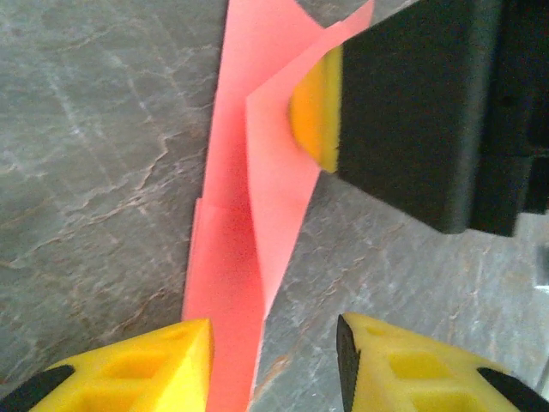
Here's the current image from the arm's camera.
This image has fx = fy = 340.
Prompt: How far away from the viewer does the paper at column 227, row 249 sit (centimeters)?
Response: About 12.3 cm

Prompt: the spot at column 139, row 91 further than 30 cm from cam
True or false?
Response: False

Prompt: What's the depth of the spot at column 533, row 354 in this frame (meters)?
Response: About 0.349 m

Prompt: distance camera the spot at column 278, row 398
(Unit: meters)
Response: About 0.134 m

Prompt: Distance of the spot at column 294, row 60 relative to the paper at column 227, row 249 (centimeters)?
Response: About 8.7 cm

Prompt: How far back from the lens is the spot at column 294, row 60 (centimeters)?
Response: About 14.7 cm

